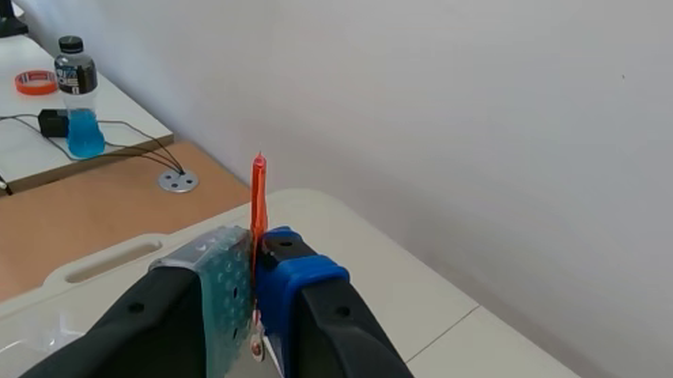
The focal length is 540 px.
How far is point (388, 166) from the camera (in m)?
0.774
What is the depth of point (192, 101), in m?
1.087
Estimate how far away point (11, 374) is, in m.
0.359
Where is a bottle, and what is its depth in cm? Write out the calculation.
Position in the image: (74, 65)
Endpoints: (69, 35), (90, 157)
Span in pixels = √((90 - 69)² + (157 - 35)²) = 124 px
True span ≈ 23.1 cm
Distance from the camera = focal length × true span / span in pixels = 540 × 23.1 / 124 = 100.6 cm
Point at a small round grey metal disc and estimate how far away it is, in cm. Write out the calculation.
Position in the image: (170, 181)
Endpoints: (158, 179), (197, 184)
Span in pixels = √((197 - 158)² + (184 - 179)²) = 39 px
True span ≈ 7.7 cm
Distance from the camera = focal length × true span / span in pixels = 540 × 7.7 / 39 = 106.6 cm
